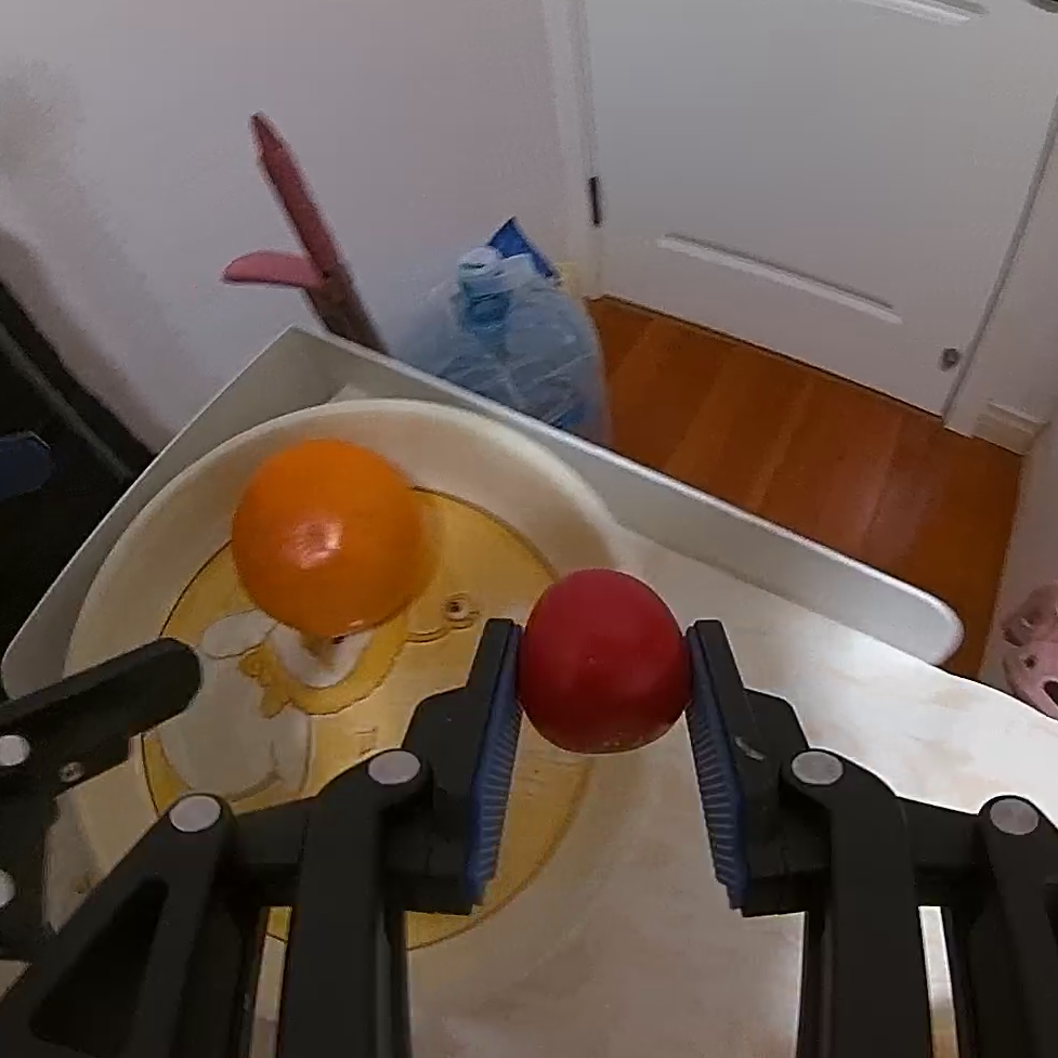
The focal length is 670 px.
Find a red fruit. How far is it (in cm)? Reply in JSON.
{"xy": [604, 675], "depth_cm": 10.6}
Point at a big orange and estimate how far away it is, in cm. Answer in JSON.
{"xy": [327, 538], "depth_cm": 17.5}
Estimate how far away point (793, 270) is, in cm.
111.1
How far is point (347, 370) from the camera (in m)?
0.250
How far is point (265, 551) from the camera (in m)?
0.174
